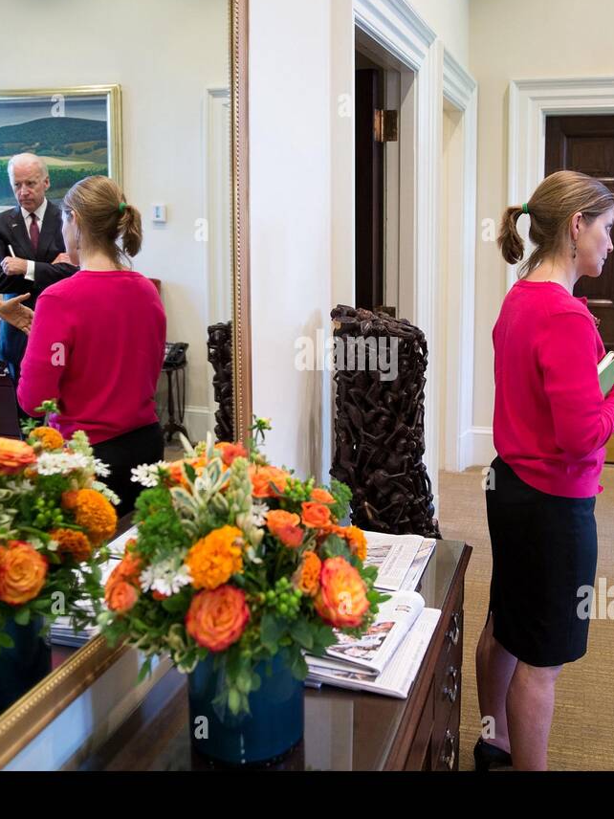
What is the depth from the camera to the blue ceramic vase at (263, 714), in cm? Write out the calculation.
Edges: (188, 710), (304, 710)
True size across the view ~ 15.4 cm
Size in the image = 304 - 188 = 116 px
Focal length ~ 890 px
Depth = focal length * true size / size in the image = 890 * 15.4 / 116 = 118.2 cm
